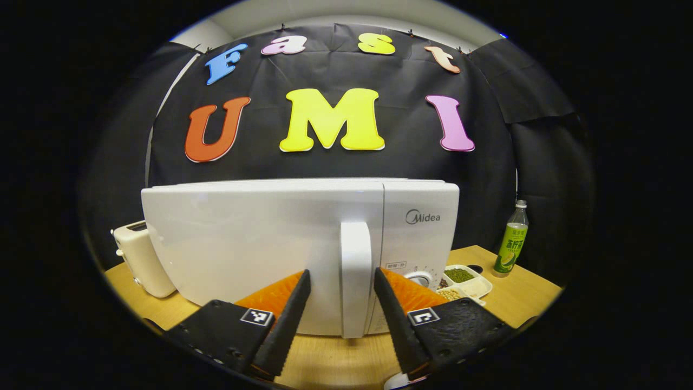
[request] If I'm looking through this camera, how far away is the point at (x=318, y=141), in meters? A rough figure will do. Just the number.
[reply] 0.52
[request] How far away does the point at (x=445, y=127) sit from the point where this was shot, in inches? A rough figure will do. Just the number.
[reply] 20
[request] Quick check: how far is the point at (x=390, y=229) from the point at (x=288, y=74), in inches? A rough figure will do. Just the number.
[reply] 29
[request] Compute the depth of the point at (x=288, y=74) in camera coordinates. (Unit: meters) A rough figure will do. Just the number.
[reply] 0.49
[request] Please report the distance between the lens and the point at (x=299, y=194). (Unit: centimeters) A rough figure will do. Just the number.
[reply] 12
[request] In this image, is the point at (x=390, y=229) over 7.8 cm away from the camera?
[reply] Yes
